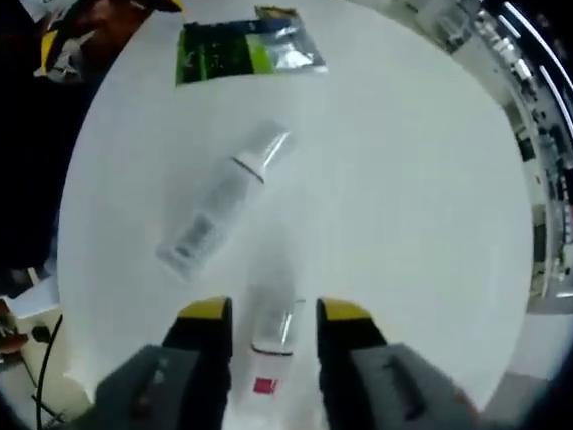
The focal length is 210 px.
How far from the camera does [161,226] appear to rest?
0.453 ft

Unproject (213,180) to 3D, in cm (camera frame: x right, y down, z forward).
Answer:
(-5.5, -2.6, 15.1)

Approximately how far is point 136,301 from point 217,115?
0.553 ft

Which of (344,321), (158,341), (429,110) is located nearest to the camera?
(344,321)

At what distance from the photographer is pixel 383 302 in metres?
0.166

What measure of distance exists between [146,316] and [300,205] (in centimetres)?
15.2

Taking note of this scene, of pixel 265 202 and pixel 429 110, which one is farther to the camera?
pixel 429 110

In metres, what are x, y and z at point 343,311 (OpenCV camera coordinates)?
(0.029, 0.048, 0.094)

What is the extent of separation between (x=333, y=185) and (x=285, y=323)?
0.116 m

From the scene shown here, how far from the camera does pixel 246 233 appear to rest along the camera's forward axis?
0.151 meters

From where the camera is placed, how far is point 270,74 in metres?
0.175

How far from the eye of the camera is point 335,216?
16.7 centimetres

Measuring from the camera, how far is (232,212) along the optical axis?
123 millimetres

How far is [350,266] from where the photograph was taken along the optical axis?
0.164 metres

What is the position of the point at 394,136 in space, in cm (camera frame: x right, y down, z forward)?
(11.8, -8.3, 19.6)

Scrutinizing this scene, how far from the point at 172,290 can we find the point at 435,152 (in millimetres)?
315

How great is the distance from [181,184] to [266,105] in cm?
10.1

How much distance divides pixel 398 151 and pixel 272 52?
0.565 feet

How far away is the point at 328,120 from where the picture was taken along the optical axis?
180 mm

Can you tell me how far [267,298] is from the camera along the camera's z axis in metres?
0.147

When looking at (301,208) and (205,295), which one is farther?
(301,208)

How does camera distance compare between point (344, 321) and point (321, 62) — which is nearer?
point (344, 321)

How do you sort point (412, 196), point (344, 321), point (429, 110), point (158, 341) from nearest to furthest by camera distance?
point (344, 321) → point (158, 341) → point (412, 196) → point (429, 110)
